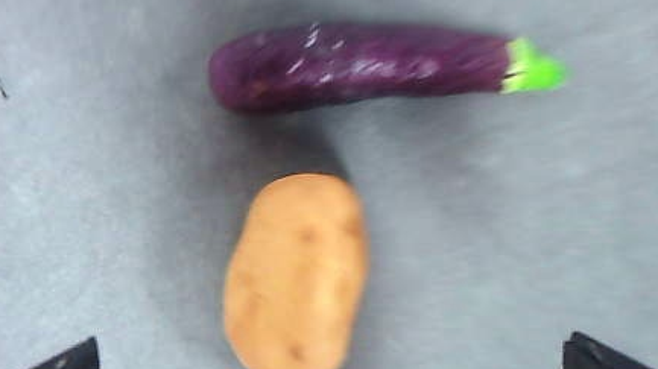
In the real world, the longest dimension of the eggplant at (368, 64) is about 0.156 m.
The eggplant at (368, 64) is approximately 0.034 m in width.
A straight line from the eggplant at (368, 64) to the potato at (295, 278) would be 0.107 m long.
